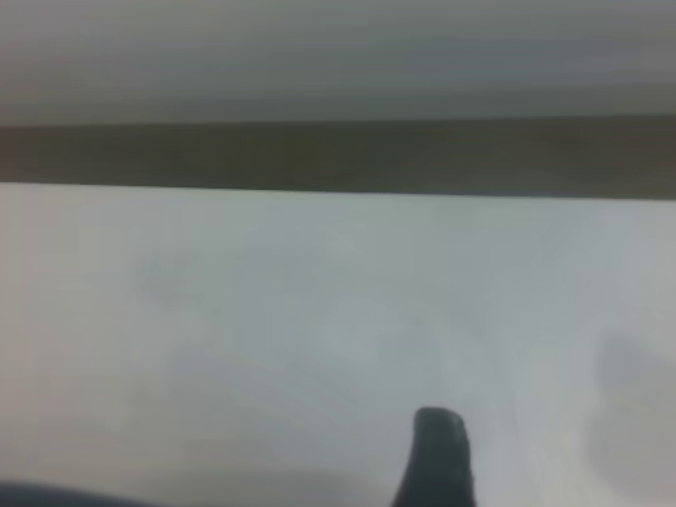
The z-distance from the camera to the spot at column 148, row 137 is 0.471 metres.
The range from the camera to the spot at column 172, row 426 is 0.406 metres.
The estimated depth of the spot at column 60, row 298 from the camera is 0.440 metres.
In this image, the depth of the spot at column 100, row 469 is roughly 0.415 metres.
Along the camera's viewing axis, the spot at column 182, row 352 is 0.412 metres out.
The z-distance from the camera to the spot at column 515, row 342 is 0.361 metres.
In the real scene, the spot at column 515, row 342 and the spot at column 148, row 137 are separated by 0.250 metres, point to point.
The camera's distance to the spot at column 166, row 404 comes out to 0.410 metres.
